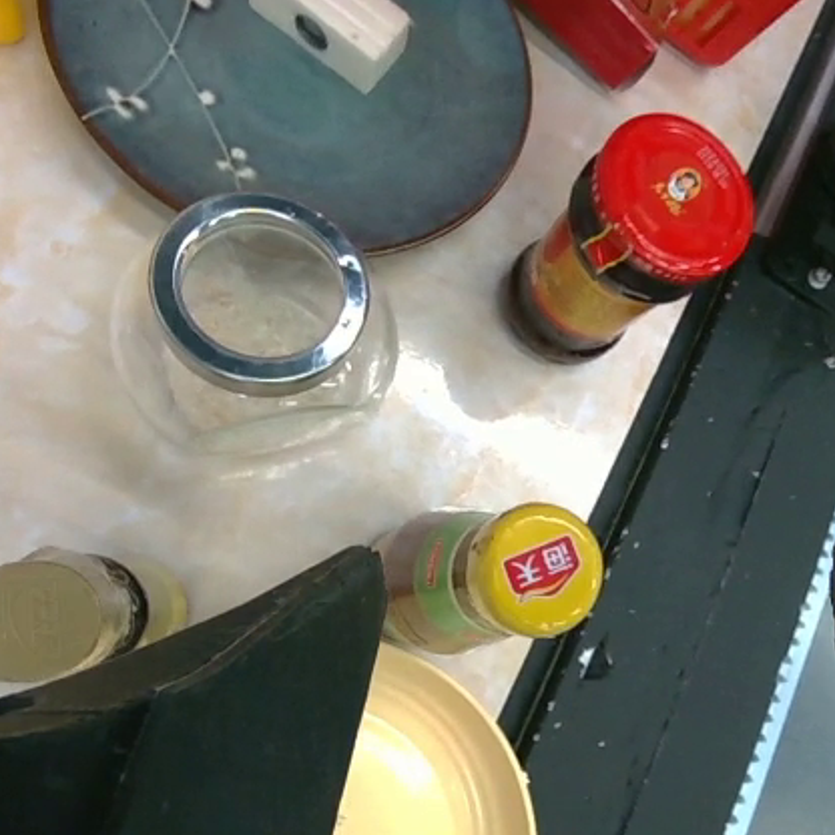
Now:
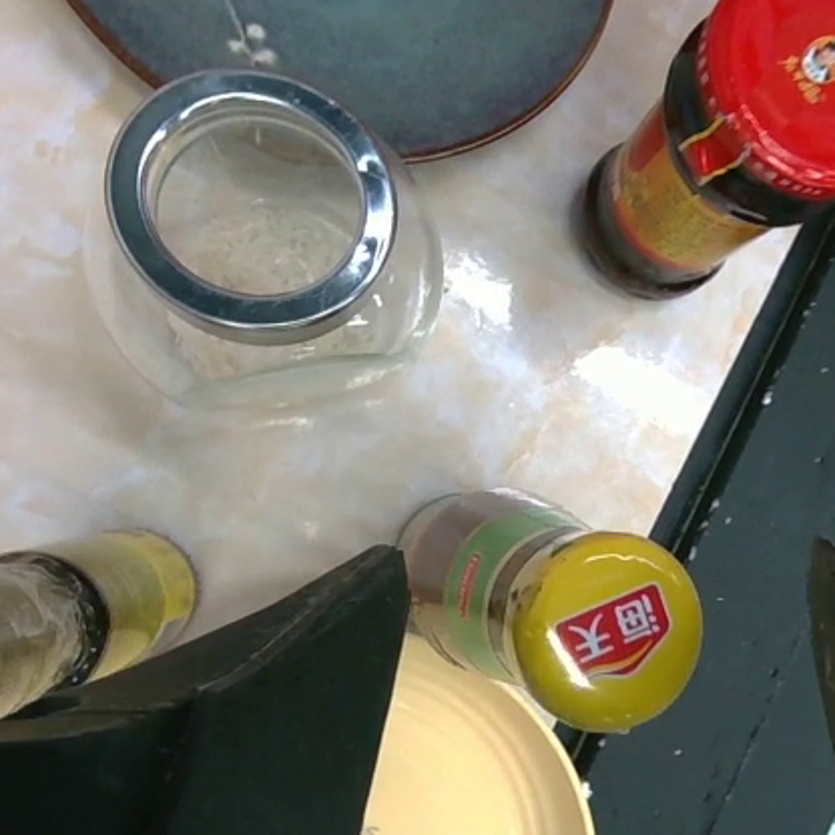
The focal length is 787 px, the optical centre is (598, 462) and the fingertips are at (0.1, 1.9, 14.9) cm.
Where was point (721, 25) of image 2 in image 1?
[608, 159]
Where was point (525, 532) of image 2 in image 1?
[482, 517]
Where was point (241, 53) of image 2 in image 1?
[227, 170]
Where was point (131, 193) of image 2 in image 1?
[168, 278]
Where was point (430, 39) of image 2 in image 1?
[380, 159]
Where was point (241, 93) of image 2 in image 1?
[253, 208]
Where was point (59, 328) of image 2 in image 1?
[67, 392]
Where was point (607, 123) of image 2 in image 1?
[525, 223]
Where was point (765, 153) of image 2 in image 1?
[643, 251]
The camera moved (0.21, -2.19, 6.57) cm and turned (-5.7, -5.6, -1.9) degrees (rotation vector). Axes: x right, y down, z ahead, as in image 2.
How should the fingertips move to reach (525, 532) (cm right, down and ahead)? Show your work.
Same point in image 1: (482, 517)
Lens distortion: small
Without the rotation = (482, 517) rotated by (5.7, 5.6, 1.9) degrees = (559, 436)
Shift in y = 436 - 532 = -96 px
Pixels from centre = 436 - 462 = -26 px
Depth = (focal length · move down - pixels from centre · move ahead) / shift = (787 · (-2.19) - (-26) · 6.57) / (-96) = (-1723.53 - (-170.82)) / (-96) = -1552.71 / (-96) = 16.2 cm
Right of the camera = (x - centre x) · depth / focal length = (525 - 598) · 16.2 / 787 = -1.5 cm
Down from the camera = (y - centre y) · depth / focal length = (532 - 462) · 16.2 / 787 = 1.4 cm
Offset = (right, down, depth) - fingertips = (-1.5, 1.4, 16.2) - (0.1, 1.9, 14.9) = (-1.6, -0.5, 1.3) cm
Would closing now pinch that exact spot? maybe
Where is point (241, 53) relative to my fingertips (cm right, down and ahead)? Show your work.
Same point in image 1: (227, 170)
Lens distortion: small
Without the rotation = (227, 170) rotated by (5.7, 5.6, 1.9) degrees = (315, 80)
Shift in x = 315 - 241 = 74 px
Pixels from centre = 315 - 598 = -283 px
Depth = (focal length · move right - pixels from centre · move ahead) / shift = (787 · 0.21 - (-283) · 6.57) / 74 = (165.27 - (-1859.31)) / 74 = 2024.58 / 74 = 27.4 cm
Right of the camera ≈ -12.5 cm
Down from the camera ≈ -14.5 cm
Offset = (right, down, depth) - fingertips = (-12.5, -14.5, 27.4) - (0.1, 1.9, 14.9) = (-12.6, -16.4, 12.5) cm
Would closing now pinch that exact spot? no
